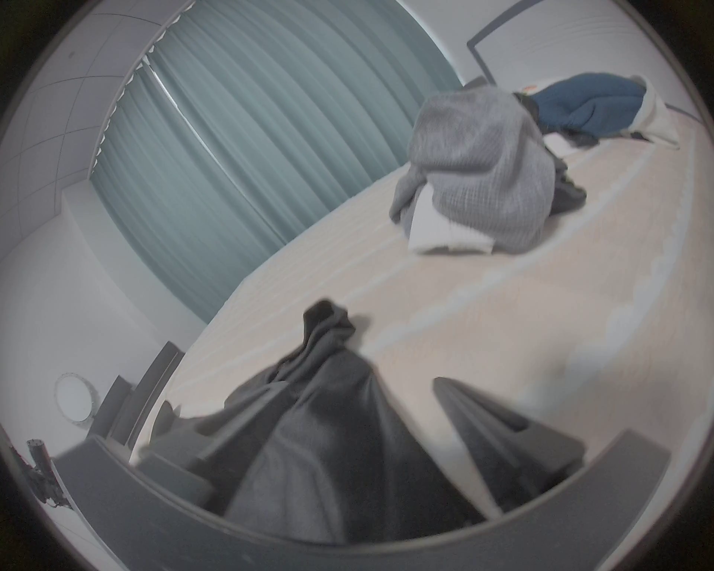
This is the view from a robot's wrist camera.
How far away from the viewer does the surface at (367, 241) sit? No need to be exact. 296 mm.
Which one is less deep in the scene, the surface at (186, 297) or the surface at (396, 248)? The surface at (396, 248).
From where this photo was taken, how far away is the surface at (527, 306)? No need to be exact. 83 mm.
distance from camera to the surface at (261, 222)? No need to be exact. 1322 mm.
